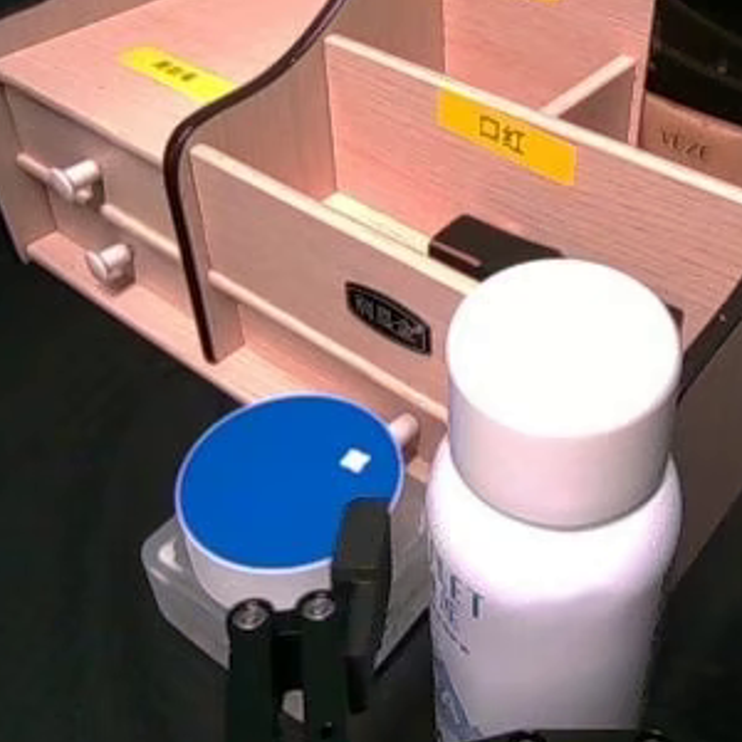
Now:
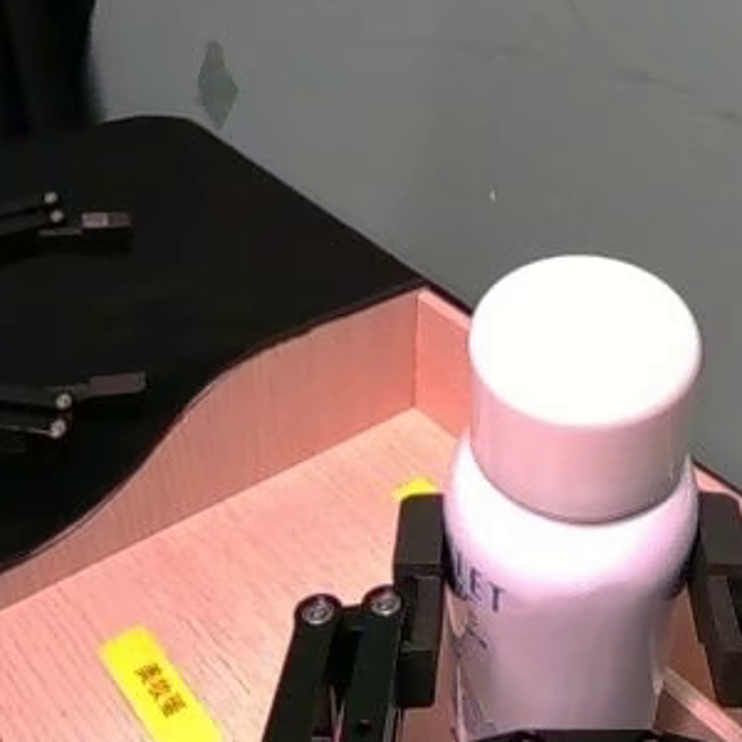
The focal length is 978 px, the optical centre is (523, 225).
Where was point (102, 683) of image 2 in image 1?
[126, 72]
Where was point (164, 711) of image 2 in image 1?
[183, 79]
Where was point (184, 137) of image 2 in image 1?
out of view
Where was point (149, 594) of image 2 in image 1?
[147, 33]
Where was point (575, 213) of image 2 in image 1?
out of view
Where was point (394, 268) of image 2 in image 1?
out of view
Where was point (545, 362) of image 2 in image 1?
moved
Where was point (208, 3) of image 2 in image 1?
out of view
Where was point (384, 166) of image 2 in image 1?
out of view
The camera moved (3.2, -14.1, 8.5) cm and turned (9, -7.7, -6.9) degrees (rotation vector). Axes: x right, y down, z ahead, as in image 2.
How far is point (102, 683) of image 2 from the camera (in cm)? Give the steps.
In image 1: (126, 72)
Lens distortion: small
With the camera's turn undone = (126, 72) rotated by (-9, 7.7, 6.9) degrees = (287, 194)
Disparity in y = 194 - 683 = -489 px
Pixels from centre = 194 - 225 = -31 px
Depth = (focal length · move down - pixels from centre · move ahead) / disparity = (978 · (-14.1) - (-31) · 8.5) / (-489) = (-13789.8 - (-263.5)) / (-489) = -13526.3 / (-489) = 27.7 cm
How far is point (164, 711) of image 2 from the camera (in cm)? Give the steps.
In image 1: (183, 79)
Lens distortion: small
With the camera's turn undone = (183, 79) rotated by (-9, 7.7, 6.9) degrees = (338, 206)
Disparity in y = 206 - 711 = -505 px
Pixels from centre = 206 - 225 = -19 px
Depth = (focal length · move down - pixels from centre · move ahead) / disparity = (978 · (-14.1) - (-19) · 8.5) / (-505) = (-13789.8 - (-161.5)) / (-505) = -13628.3 / (-505) = 27.0 cm
